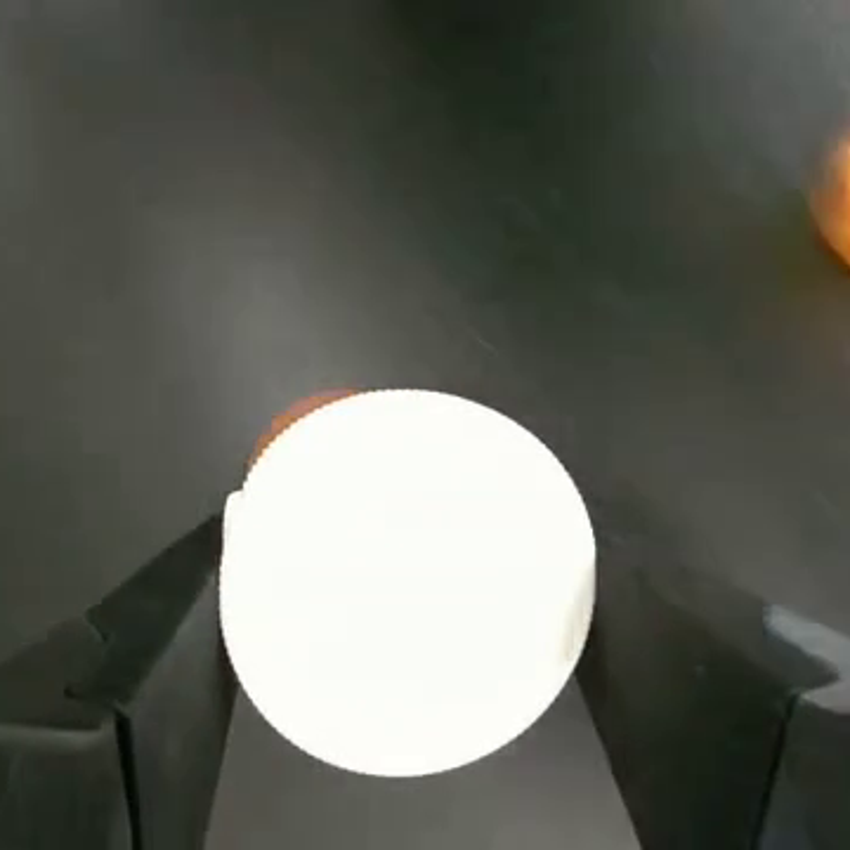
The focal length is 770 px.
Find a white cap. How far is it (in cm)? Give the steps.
Position in the image: (407, 563)
Edges: (407, 393), (407, 775)
Span in pixels = 775 - 393 = 382 px
Real span: about 4.4 cm
Depth = focal length * real span / span in pixels = 770 * 4.4 / 382 = 8.9 cm
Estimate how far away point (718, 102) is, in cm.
19.7
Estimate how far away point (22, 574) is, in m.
0.219
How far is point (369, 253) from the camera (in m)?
0.211
